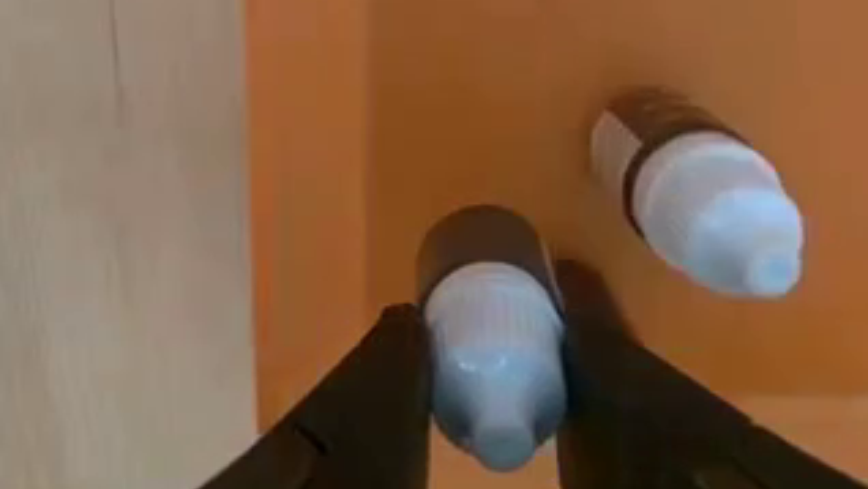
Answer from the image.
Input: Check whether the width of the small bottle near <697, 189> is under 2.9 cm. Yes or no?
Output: yes
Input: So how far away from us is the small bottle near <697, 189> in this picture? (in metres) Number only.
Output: 0.104
